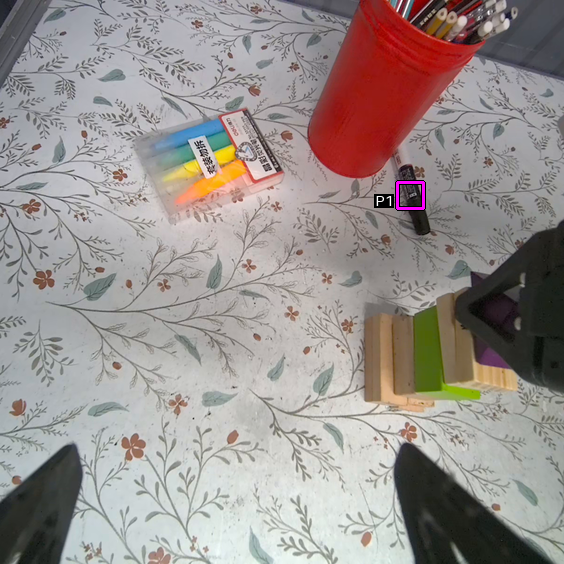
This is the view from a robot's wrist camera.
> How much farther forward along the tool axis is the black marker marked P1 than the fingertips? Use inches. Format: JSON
{"answer_in": 12.3}
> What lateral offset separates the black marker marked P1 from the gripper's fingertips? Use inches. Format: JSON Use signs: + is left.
{"left_in": -8.2}
